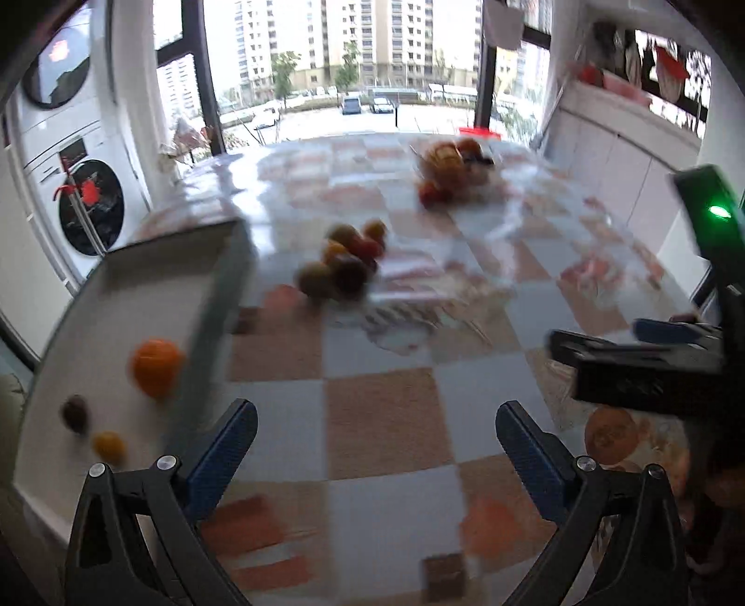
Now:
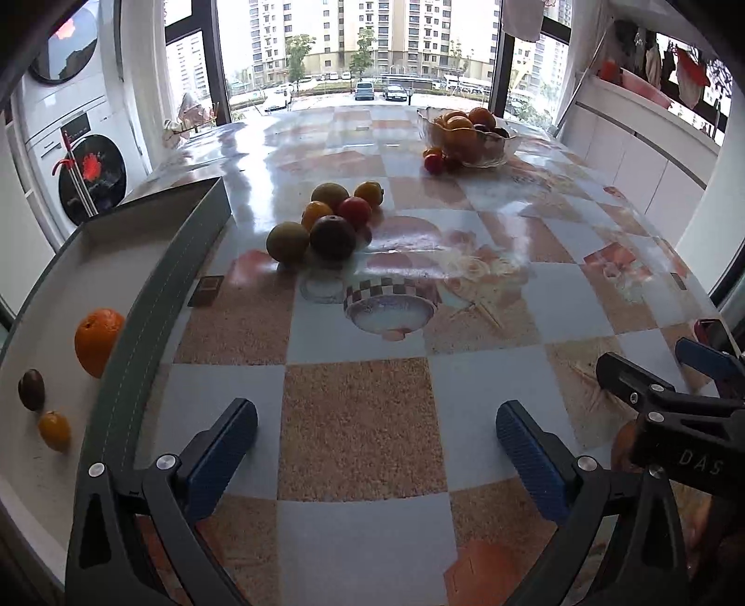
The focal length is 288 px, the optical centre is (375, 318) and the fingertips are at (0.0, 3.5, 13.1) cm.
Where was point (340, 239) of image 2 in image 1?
[357, 275]
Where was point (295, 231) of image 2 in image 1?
[319, 269]
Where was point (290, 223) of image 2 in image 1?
[313, 262]
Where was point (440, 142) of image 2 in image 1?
[432, 176]
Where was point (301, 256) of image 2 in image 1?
[324, 290]
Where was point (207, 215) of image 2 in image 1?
[235, 253]
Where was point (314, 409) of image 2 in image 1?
[348, 410]
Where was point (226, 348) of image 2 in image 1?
[269, 367]
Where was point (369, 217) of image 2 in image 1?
[378, 254]
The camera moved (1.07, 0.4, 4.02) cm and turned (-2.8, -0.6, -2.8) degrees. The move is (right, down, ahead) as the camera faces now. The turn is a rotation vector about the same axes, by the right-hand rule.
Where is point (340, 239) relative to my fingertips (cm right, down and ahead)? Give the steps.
Same point in image 1: (357, 275)
Lens distortion: too large to triangulate
Depth by eye ≈ 16.4 cm
Right of the camera ≈ -2.1 cm
Down from the camera ≈ -4.7 cm
From the fingertips = (right, down, depth) - fingertips = (-2.1, -4.7, 16.4) - (0.0, 3.5, 13.1) = (-2.1, -8.2, 3.3) cm
Between the fingers? no
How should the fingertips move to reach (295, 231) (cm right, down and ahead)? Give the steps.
Same point in image 1: (319, 269)
Lens distortion: too large to triangulate
Depth by eye ≈ 16.0 cm
Right of the camera ≈ -4.7 cm
Down from the camera ≈ -5.2 cm
From the fingertips = (right, down, depth) - fingertips = (-4.7, -5.2, 16.0) - (0.0, 3.5, 13.1) = (-4.7, -8.7, 2.9) cm
Between the fingers? no
